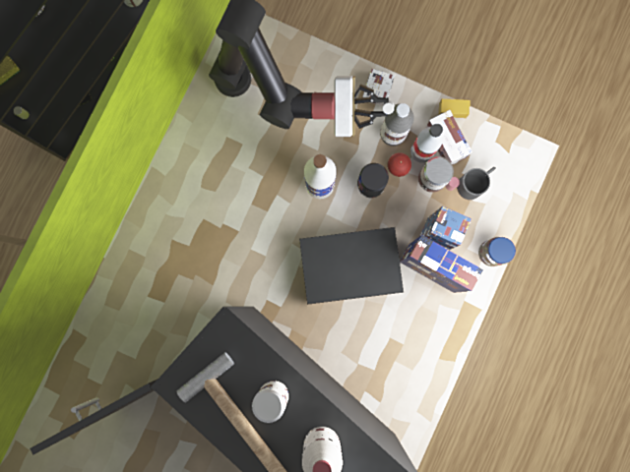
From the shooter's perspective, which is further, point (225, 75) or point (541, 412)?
point (541, 412)

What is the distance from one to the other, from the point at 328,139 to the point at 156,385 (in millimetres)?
853

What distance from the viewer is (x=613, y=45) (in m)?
2.58

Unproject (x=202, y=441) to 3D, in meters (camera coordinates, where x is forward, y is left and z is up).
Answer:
(1.719, 0.290, -0.529)

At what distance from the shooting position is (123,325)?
1.75m

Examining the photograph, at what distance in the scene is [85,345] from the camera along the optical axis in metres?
1.75

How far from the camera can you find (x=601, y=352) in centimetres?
246.1

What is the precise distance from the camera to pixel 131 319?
175.3 centimetres

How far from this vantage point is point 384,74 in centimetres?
178.7

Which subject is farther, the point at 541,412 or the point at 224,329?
the point at 541,412

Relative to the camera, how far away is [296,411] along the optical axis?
1.22 m

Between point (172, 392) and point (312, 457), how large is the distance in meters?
0.32

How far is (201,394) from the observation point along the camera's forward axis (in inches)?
48.05

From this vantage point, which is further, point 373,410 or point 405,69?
point 405,69

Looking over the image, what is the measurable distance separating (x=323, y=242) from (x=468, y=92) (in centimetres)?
117.5

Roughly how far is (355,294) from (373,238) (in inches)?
5.92

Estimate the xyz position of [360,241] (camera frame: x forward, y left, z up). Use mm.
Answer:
(1707, -117, -14)
